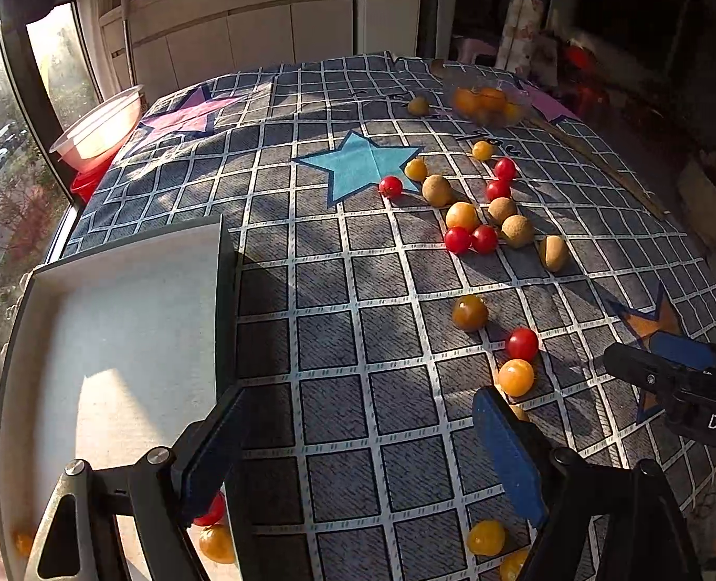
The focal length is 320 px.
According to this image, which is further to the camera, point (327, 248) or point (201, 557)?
point (327, 248)

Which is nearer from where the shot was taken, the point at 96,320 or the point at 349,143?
the point at 96,320

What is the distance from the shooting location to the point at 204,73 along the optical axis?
3.768 ft

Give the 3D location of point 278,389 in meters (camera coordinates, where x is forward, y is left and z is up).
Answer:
(0.173, 0.045, -0.056)

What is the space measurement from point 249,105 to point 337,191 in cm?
26.7

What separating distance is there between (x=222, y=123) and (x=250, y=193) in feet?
0.609

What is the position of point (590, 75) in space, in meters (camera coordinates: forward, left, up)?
(1.457, -1.626, 1.550)

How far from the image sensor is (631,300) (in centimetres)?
20.9

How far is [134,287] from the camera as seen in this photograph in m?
0.209

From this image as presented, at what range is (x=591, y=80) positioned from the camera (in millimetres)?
1476

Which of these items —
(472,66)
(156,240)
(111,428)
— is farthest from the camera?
(472,66)

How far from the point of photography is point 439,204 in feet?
0.833

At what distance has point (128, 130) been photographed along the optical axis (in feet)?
2.511

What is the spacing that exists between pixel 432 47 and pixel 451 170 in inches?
57.09

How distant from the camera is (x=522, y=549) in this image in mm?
115

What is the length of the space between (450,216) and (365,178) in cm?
9.3

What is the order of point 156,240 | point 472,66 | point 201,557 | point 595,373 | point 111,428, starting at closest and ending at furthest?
1. point 201,557
2. point 111,428
3. point 595,373
4. point 156,240
5. point 472,66

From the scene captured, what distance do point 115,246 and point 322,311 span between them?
17.4cm

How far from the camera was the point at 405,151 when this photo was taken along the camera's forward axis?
313 millimetres

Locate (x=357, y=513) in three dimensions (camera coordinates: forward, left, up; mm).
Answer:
(136, 1, -112)

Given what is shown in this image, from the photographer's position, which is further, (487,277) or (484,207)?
(484,207)

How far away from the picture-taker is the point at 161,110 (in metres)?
0.423

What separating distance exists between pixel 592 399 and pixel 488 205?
176 millimetres
